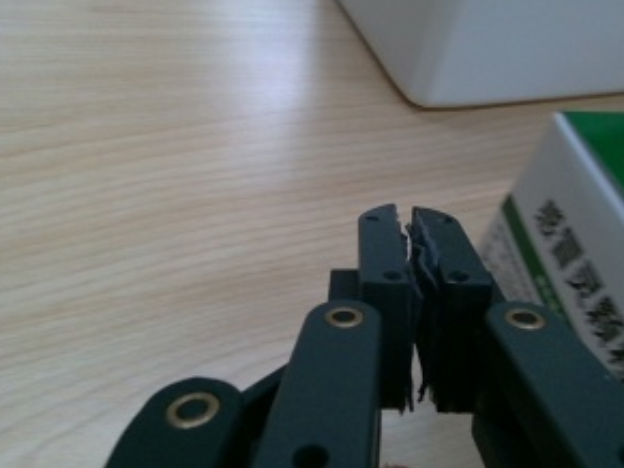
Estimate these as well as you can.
quick check: the spot at column 423, row 290 or the spot at column 526, row 147 closer to cam?
the spot at column 423, row 290
quick check: the spot at column 374, row 134 or the spot at column 37, row 436 closer to cam?
the spot at column 37, row 436
depth from camera for the spot at column 522, row 91
22.7 centimeters
I'd like the distance from the camera to the spot at column 292, row 138.
20.9 centimeters
